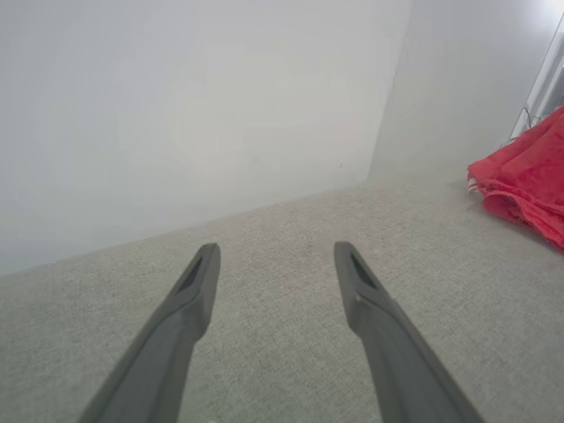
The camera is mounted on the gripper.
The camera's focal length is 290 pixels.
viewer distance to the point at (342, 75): 51.0 cm
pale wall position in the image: (141, 117)
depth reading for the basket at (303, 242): Not in this picture
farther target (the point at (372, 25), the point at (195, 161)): The point at (372, 25)
